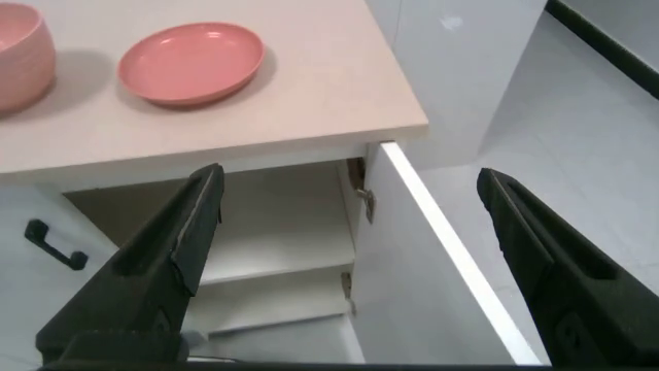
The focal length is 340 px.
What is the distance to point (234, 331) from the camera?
3.049ft

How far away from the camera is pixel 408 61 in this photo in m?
0.982

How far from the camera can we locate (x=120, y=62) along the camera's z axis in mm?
403

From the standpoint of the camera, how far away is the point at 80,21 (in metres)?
0.486

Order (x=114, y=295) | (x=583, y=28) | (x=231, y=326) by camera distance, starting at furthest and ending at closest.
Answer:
(x=583, y=28) → (x=231, y=326) → (x=114, y=295)

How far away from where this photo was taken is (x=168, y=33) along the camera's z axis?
45.1 centimetres

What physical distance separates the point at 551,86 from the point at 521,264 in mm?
1855

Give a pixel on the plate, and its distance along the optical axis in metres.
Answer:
[191, 64], 0.414 metres

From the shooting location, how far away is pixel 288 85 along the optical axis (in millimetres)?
399

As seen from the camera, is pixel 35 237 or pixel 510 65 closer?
pixel 35 237

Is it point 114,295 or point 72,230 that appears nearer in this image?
point 114,295

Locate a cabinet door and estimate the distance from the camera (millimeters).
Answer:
(453,258), 287 millimeters

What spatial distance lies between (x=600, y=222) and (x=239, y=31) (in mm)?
1345

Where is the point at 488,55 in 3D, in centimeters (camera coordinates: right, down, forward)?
(48.8, -38.6, 101.2)

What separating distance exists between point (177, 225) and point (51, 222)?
1.598ft

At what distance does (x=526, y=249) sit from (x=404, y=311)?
0.384 meters

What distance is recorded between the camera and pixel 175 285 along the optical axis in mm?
83

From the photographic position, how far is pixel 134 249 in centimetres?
8.0

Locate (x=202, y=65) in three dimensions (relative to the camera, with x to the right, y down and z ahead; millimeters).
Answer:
(-152, -144, 413)
